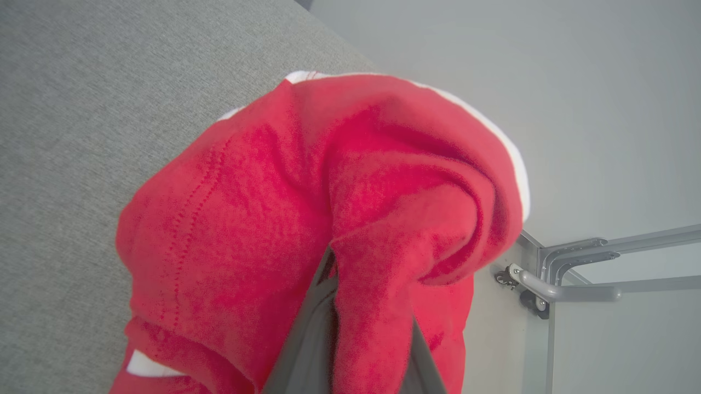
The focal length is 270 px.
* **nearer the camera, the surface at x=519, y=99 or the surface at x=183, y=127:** the surface at x=183, y=127
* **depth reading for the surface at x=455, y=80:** 49.0 cm
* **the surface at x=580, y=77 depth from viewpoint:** 40.8 cm
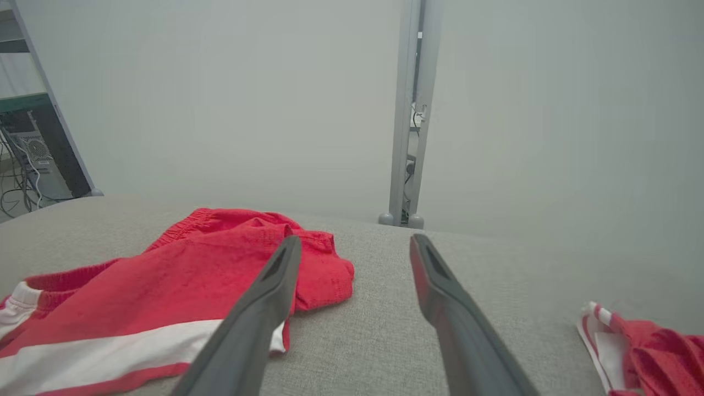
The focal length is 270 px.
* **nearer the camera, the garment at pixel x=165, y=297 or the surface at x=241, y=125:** the garment at pixel x=165, y=297
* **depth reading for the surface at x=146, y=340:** 19.1 cm
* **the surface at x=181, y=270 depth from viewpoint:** 22.5 cm
